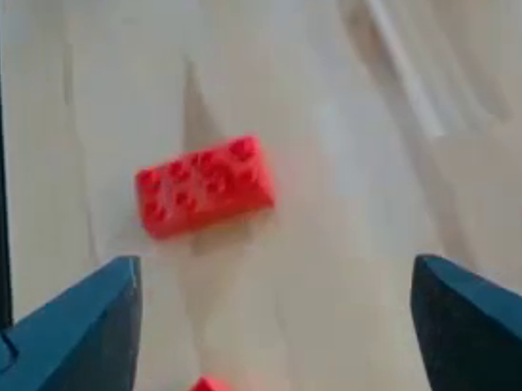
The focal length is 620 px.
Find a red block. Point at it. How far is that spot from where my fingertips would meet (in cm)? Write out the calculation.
Where the fingertips would meet: at (286, 279), depth ≈ 10.9 cm
Red block: at (206, 185), depth ≈ 29.0 cm
Forward = object depth − fingertip depth = 29.0 − 10.9 = 18.1 cm
Right of the fingertips ≈ -2.0 cm
Down from the fingertips ≈ -1.3 cm
Distance = √(forward² + right² + down²) = √(18.1² + (-2.0)² + (-1.3)²) = 18.3 cm
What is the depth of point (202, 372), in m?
0.278
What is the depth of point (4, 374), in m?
0.064
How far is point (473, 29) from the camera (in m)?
0.309
